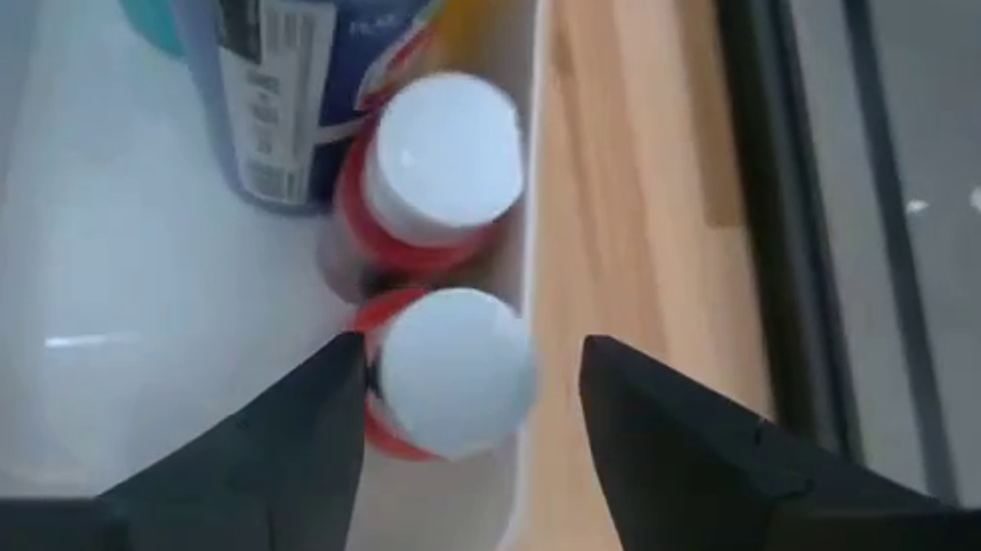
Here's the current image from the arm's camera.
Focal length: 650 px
If I tell you to grab whichever is farther left in the image, which do you take, the purple-blue paint bottle at column 297, row 37 or the small bottle at column 449, row 337?
Answer:
The purple-blue paint bottle.
Is it false or true that the purple-blue paint bottle at column 297, row 37 lies on the side of the small bottle at column 449, row 337 opposite the left?
Answer:
False.
Trimming the image from the top edge downward, which of the small bottle at column 449, row 337 or the purple-blue paint bottle at column 297, row 37 stays visible longer?
Answer:
The small bottle.
If this image were a map with north pointing up, which of the small bottle at column 449, row 337 or the purple-blue paint bottle at column 297, row 37 would lie further north?
Answer:
The purple-blue paint bottle.
